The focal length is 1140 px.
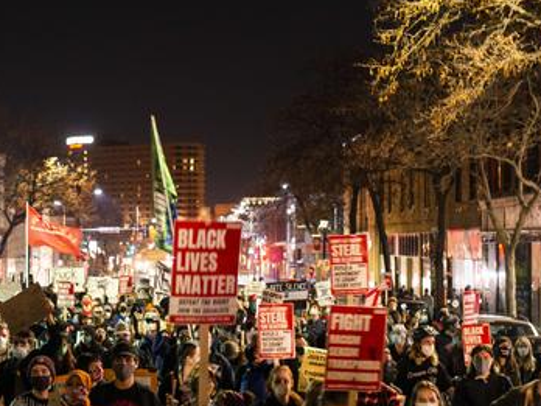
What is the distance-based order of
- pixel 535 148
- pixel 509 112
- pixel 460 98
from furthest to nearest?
pixel 535 148, pixel 509 112, pixel 460 98

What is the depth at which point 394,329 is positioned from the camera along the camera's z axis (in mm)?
19439

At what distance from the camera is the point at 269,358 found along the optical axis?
14124 millimetres

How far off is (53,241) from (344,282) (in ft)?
50.9

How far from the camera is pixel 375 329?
27.0 ft

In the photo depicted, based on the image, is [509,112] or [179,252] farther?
[509,112]

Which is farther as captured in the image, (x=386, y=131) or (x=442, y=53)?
(x=386, y=131)

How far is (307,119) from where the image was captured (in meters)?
50.1

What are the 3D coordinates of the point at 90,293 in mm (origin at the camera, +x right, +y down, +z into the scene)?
(-5740, 2880, 36079)

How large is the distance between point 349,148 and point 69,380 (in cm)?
3934

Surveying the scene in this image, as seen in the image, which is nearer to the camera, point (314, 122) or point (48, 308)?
point (48, 308)

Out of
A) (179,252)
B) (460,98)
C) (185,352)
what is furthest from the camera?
(460,98)

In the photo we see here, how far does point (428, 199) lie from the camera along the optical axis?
64.1m

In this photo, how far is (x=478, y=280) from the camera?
5199 centimetres

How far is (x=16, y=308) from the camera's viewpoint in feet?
46.8

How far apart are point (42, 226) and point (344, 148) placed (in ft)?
67.3

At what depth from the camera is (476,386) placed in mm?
11256

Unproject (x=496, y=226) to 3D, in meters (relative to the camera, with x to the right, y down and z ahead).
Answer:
(7.12, 0.74, 36.14)

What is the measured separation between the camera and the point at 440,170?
45.0 m

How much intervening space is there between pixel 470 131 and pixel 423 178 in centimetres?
2949

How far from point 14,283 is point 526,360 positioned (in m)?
15.6

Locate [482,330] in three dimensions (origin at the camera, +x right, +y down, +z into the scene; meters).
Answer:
(3.03, 1.82, 16.33)

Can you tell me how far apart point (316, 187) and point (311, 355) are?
3874 cm
